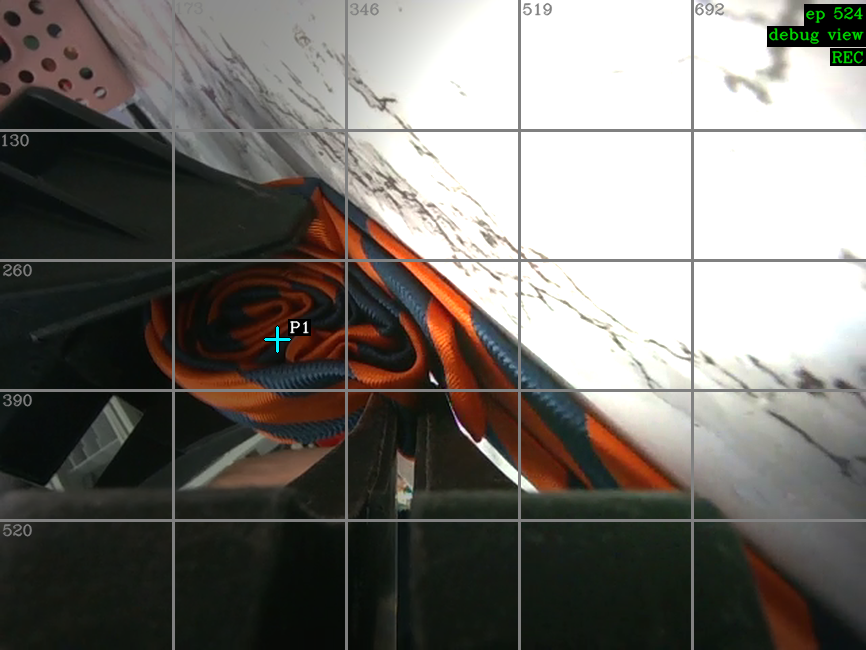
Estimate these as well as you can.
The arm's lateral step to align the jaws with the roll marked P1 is 3.6 centimeters left.
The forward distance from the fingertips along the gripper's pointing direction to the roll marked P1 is 0.7 centimeters.
